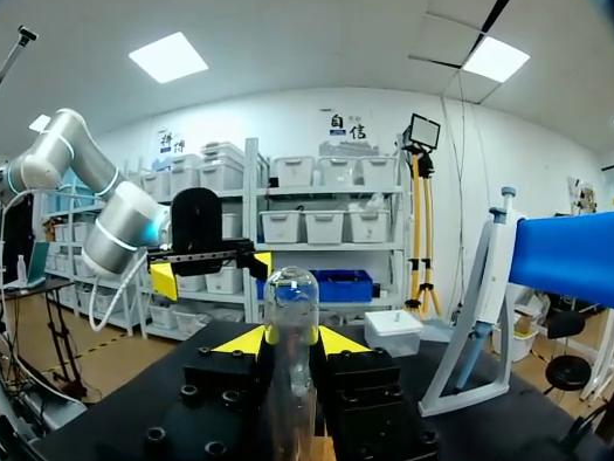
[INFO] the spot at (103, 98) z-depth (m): 1.9
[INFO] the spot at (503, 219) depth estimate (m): 0.2
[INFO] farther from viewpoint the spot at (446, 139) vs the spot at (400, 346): spot at (446, 139)
